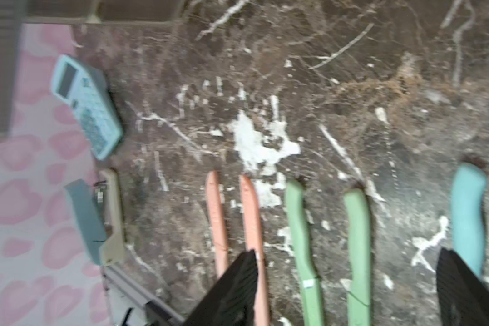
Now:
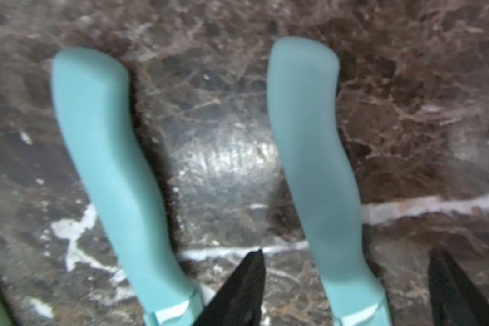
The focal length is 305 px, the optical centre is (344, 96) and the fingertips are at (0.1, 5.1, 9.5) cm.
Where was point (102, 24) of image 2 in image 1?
[477, 153]
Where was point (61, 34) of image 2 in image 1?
[454, 154]
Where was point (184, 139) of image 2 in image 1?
out of view
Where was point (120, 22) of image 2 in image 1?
[486, 154]
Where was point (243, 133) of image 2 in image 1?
out of view
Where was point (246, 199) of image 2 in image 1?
out of view
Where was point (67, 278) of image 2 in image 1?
[409, 269]
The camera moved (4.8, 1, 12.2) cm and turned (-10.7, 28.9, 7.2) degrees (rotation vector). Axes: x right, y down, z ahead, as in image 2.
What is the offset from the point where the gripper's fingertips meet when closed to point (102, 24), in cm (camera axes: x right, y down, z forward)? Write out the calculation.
Same point in image 1: (477, 153)
Lens distortion: small
Corrected for the turn = (477, 153) rotated by (10.7, -28.9, -7.2) degrees = (317, 86)
Disparity in x = 317 − 102 = 215 px
Pixels from centre = 317 − 344 = -27 px
Depth = (focal length × move right − pixels from centre × move ahead) ÷ disparity = (305 × 4.8 − (-27) × 12.2) ÷ 215 = (1464 − (-329.4)) ÷ 215 = 1793.4 ÷ 215 = 8.3 cm
Right of the camera ≈ -6.6 cm
Down from the camera ≈ -1.8 cm
Offset = (right, down, depth) − fingertips = (-6.6, -1.8, 8.3) − (0.1, 5.1, 9.5) = (-6.7, -6.9, -1.2) cm
Would closing now pinch that exact spot? no
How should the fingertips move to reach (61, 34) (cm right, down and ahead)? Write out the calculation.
Same point in image 1: (454, 154)
Lens distortion: small
Corrected for the turn = (454, 154) rotated by (10.7, -28.9, -7.2) degrees = (297, 90)
Disparity in x = 297 − 61 = 236 px
Pixels from centre = 297 − 344 = -47 px
Depth = (focal length × move right − pixels from centre × move ahead) ÷ disparity = (305 × 4.8 − (-47) × 12.2) ÷ 236 = (1464 − (-573.4)) ÷ 236 = 2037.4 ÷ 236 = 8.6 cm
Right of the camera = (x − centre x) × depth ÷ focal length = (61 − 344) × 8.6 ÷ 305 = -8.0 cm
Down from the camera = (y − centre y) × depth ÷ focal length = (34 − 96) × 8.6 ÷ 305 = -1.7 cm
Offset = (right, down, depth) − fingertips = (-8.0, -1.7, 8.6) − (0.1, 5.1, 9.5) = (-8.1, -6.8, -0.9) cm
Would closing now pinch that exact spot? no
